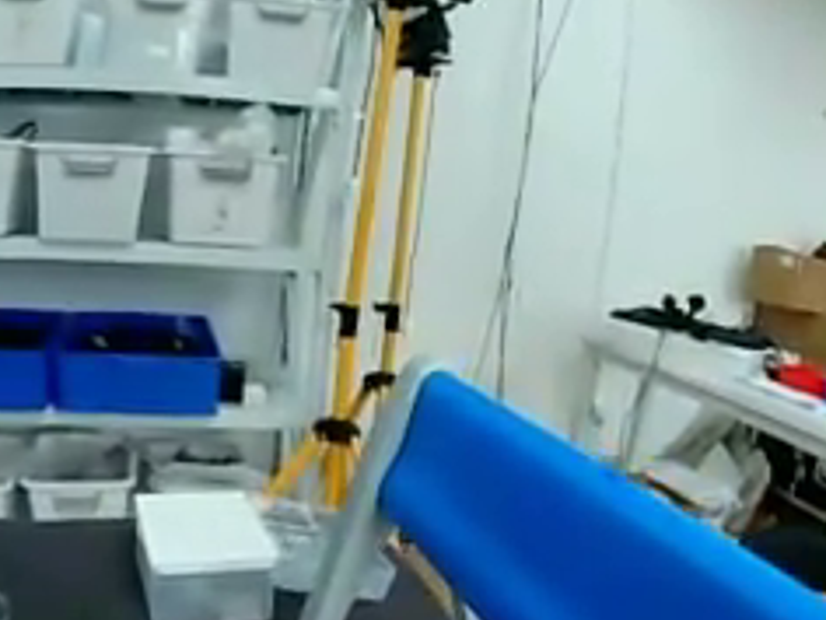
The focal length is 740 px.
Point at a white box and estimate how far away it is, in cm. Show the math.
Location: (201, 551)
Endpoints: (137, 565), (276, 553)
Apparent size = √((276 - 137)² + (565 - 553)²) = 140 px
Actual size ≈ 11.1 cm
Distance from the camera = focal length × actual size / apparent size = 740 × 11.1 / 140 = 58.7 cm
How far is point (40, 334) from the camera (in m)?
2.017
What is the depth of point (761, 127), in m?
2.860
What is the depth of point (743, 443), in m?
2.843
